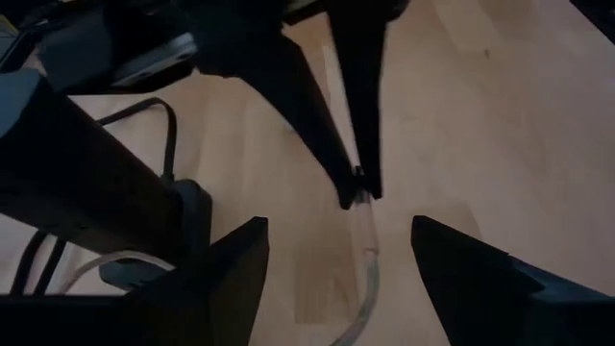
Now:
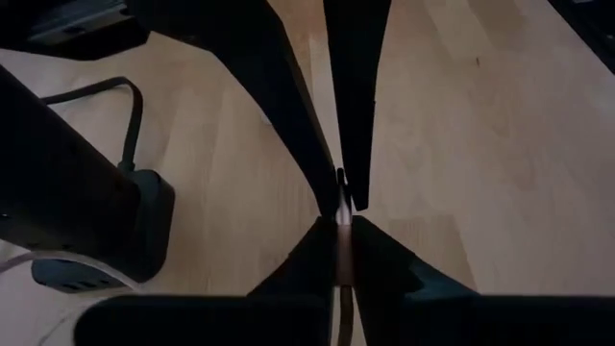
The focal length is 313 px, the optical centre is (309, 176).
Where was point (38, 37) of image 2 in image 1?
[119, 82]
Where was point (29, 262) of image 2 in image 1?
[94, 266]
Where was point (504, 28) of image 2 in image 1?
[510, 18]
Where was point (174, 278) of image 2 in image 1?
hidden
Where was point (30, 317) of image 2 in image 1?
hidden
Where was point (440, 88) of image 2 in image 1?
[450, 83]
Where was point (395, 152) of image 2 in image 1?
[409, 147]
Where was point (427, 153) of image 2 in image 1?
[440, 146]
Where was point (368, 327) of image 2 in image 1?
on the gripper
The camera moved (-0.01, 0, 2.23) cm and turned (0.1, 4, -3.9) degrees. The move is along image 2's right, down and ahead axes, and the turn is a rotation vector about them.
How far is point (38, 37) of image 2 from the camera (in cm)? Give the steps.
Match in image 1: (119, 82)
Lens distortion: small
Corrected for the turn = (119, 82) rotated by (-0.1, -4, 3.9) degrees = (95, 64)
Disparity in x = 95 - 38 = 57 px
Pixels from centre = 95 - 309 = -214 px
Depth = (focal length * move right - pixels from centre * move ahead) / disparity = (313 * (-0.01) - (-214) * 2.23) / 57 = (-3.13 - (-477.22)) / 57 = 474.09 / 57 = 8.3 cm
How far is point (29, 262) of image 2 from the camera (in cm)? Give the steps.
Match in image 1: (94, 266)
Lens distortion: small
Corrected for the turn = (94, 266) rotated by (-0.1, -4, 3.9) degrees = (54, 255)
Disparity in x = 54 - 29 = 25 px
Pixels from centre = 54 - 309 = -255 px
Depth = (focal length * move right - pixels from centre * move ahead) / disparity = (313 * (-0.01) - (-255) * 2.23) / 25 = (-3.13 - (-568.65)) / 25 = 565.52 / 25 = 22.6 cm
